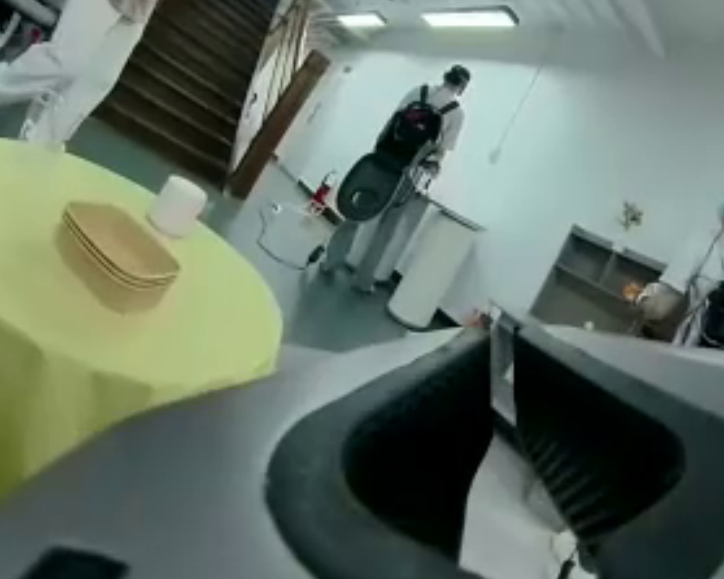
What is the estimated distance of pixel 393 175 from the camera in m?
2.288

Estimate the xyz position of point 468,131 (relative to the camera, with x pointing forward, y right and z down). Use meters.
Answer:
(2.983, 0.838, -1.280)

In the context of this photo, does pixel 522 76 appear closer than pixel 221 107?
Yes

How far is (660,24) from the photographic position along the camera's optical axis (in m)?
1.525

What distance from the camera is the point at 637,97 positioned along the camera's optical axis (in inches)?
72.22

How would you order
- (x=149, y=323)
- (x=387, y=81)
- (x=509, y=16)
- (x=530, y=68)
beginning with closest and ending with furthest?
(x=149, y=323), (x=509, y=16), (x=530, y=68), (x=387, y=81)

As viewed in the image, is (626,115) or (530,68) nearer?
(626,115)

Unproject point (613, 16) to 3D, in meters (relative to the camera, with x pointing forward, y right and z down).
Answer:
(1.882, 1.700, -1.845)

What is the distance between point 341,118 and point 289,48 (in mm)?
1317

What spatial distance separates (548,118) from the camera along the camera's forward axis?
7.791 ft

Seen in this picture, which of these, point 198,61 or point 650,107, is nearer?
point 650,107

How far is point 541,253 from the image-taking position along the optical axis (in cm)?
223.9

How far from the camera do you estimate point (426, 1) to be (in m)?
3.316

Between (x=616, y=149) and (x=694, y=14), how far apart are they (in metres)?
1.034

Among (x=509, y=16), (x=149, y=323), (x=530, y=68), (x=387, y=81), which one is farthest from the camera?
(x=387, y=81)

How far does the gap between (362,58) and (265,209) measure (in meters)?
3.002

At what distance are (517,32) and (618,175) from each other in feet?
6.171

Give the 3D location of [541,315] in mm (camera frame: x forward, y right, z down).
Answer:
(2161, 993, 194)

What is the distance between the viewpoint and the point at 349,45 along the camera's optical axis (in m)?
5.240

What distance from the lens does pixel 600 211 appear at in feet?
6.434

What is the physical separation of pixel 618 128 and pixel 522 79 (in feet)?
3.465

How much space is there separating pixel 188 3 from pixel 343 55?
8.285 ft

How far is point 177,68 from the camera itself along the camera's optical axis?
10.049 feet
